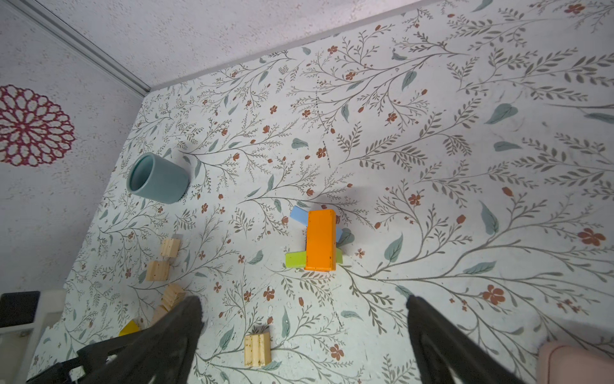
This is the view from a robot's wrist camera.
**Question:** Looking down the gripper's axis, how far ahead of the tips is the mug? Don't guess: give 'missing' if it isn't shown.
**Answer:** ~28 centimeters.

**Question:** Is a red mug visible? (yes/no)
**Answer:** No.

